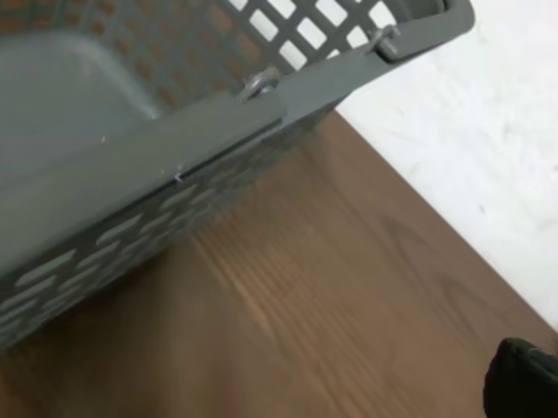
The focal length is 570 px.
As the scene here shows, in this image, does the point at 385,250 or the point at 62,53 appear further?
the point at 385,250

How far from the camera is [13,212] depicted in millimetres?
112

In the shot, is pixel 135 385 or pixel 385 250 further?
pixel 385 250

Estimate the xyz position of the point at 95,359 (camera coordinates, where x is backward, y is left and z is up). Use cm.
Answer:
(-38.4, 12.6, -10.3)

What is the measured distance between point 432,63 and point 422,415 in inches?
15.19

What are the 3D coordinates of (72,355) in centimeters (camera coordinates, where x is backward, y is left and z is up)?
(-37.7, 14.0, -9.9)

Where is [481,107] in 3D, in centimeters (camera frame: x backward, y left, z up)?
(-67.0, -22.9, 11.7)

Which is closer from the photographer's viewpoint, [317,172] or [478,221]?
[317,172]

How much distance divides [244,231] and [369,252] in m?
0.155

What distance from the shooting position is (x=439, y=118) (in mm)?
698

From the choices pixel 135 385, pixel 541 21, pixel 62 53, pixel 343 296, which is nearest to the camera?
pixel 135 385

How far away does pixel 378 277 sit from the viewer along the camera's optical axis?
1.980 ft

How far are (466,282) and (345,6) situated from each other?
402 millimetres

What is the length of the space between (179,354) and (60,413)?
0.098m

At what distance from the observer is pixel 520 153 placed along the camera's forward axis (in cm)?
67.1

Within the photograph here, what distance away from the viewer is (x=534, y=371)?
8.9 cm

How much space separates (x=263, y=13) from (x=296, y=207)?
0.226 meters

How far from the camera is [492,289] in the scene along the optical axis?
707 mm

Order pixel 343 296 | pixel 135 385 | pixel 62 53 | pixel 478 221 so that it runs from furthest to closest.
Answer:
pixel 478 221, pixel 343 296, pixel 62 53, pixel 135 385

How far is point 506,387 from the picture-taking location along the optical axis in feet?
0.319

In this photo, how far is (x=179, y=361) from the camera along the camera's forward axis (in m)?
0.421

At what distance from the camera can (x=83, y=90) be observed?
1.561 ft

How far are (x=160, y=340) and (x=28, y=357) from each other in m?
0.096
